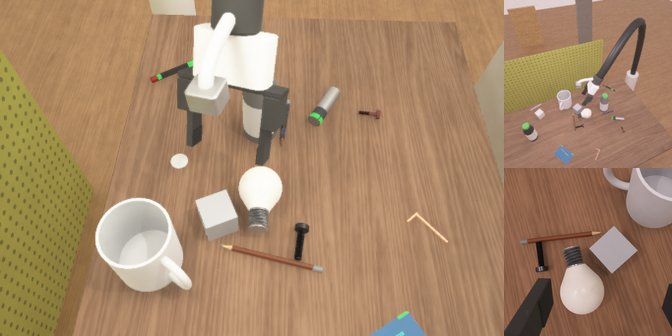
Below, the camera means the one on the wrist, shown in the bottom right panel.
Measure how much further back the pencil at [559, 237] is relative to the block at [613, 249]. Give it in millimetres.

50

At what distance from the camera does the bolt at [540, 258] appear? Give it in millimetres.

224

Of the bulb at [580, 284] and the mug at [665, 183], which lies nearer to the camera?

bulb

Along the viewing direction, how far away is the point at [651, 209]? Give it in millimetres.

157

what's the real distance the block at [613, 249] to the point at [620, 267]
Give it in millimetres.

49

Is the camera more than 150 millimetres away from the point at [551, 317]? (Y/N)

Y.

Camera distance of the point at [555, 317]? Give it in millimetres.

225

